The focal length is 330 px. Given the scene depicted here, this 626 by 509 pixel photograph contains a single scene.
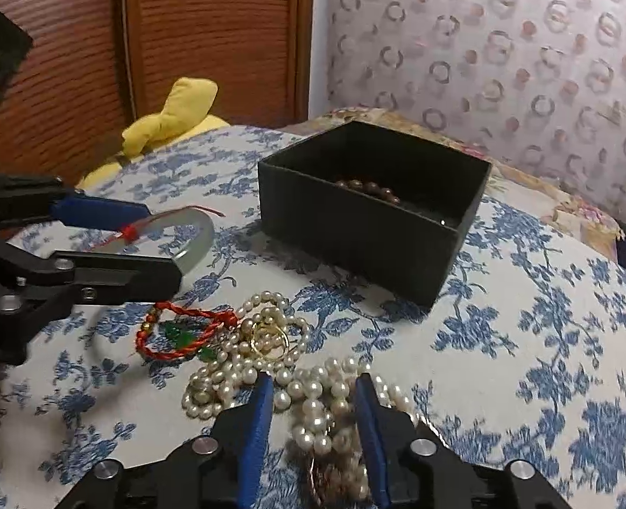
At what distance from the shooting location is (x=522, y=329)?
0.572 feet

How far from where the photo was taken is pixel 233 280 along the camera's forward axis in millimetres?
202

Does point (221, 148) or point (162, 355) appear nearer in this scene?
point (162, 355)

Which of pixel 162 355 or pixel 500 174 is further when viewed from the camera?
pixel 500 174

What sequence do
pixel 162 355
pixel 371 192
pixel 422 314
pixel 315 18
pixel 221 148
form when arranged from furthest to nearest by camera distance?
pixel 315 18 > pixel 221 148 > pixel 371 192 > pixel 422 314 > pixel 162 355

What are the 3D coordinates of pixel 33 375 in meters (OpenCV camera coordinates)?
(-0.168, 0.064, 0.135)

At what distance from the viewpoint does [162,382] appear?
0.144 meters

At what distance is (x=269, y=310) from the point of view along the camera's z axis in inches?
6.97

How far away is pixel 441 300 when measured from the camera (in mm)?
192

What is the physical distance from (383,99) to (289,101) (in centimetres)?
97.2

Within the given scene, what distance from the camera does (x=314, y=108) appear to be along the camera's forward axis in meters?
2.237

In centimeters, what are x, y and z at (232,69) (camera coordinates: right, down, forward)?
(-26.9, -64.4, 99.1)

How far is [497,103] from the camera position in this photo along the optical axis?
5.288 feet

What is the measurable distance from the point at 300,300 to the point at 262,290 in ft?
0.079

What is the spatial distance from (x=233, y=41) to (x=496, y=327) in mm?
1142

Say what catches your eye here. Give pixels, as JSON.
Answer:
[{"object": "pearl strands", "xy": [316, 412]}]

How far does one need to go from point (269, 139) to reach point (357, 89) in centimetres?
197.9

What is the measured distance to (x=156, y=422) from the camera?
12.7 cm
